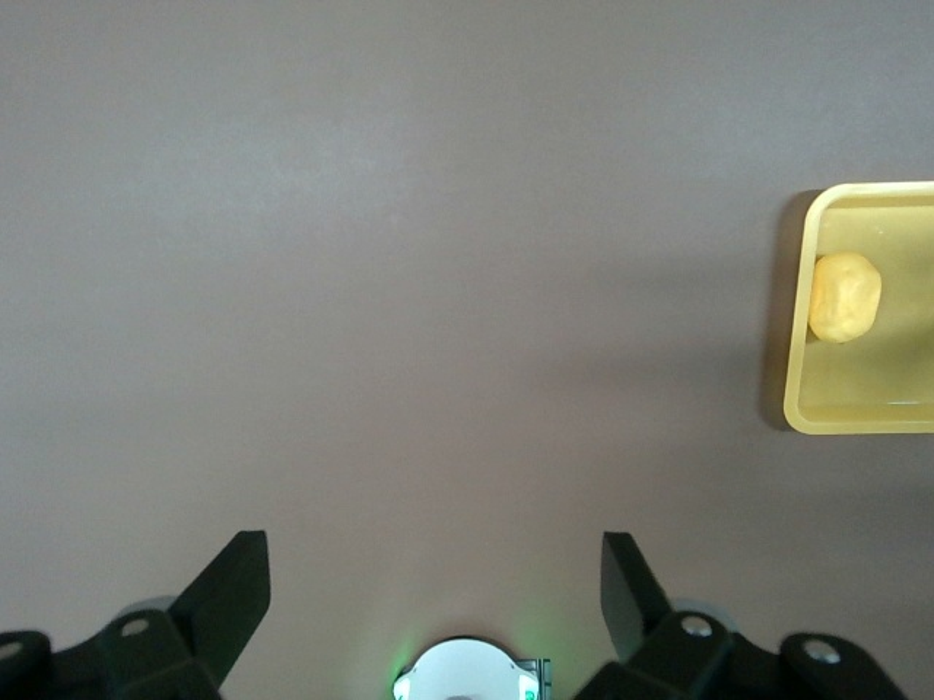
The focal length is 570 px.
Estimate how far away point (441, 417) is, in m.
0.654
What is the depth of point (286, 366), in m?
0.648
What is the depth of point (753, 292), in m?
0.605
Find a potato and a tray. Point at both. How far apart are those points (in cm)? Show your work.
Potato: pixel (845, 295), depth ≈ 55.8 cm
Tray: pixel (845, 416), depth ≈ 62.3 cm
Offset across the image ≈ 13.5 cm
Depth offset = 62.3 - 55.8 = 6.5 cm
Distance = sqrt(offset across the image^2 + depth offset^2) = sqrt(13.5^2 + 6.5^2) = 15.0 cm
